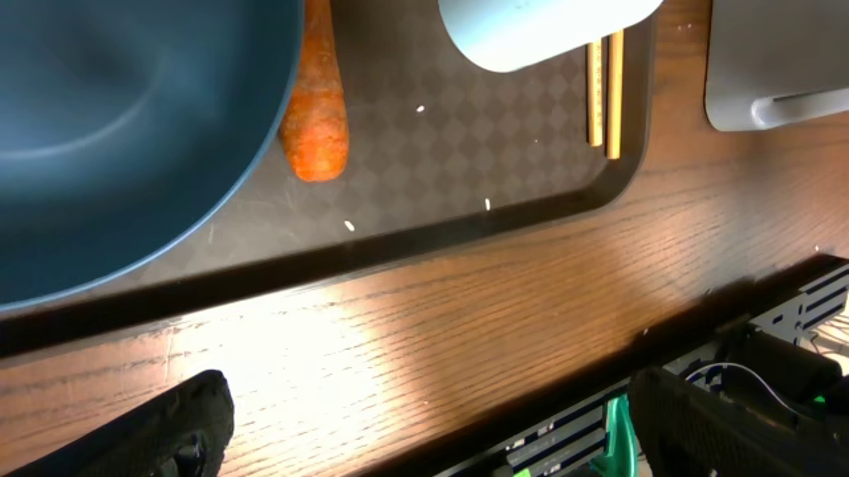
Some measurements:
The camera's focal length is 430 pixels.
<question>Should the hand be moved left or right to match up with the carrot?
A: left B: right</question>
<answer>A</answer>
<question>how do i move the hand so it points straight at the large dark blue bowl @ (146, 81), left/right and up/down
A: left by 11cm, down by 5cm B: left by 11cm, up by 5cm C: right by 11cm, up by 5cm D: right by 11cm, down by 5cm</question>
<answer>B</answer>
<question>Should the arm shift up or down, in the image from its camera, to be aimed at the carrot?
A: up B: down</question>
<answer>A</answer>
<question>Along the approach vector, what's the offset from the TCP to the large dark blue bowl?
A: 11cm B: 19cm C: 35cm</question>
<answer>A</answer>
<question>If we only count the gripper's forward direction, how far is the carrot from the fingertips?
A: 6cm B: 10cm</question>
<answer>B</answer>
